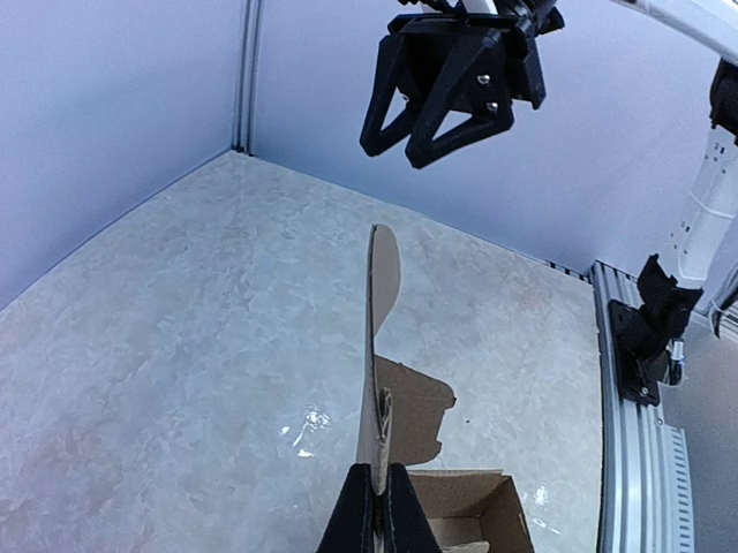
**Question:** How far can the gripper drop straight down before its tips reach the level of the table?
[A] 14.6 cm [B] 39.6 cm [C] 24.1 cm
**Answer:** [C]

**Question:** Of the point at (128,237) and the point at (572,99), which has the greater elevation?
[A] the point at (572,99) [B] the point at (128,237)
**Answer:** [A]

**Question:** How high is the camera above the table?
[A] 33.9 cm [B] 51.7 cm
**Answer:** [A]

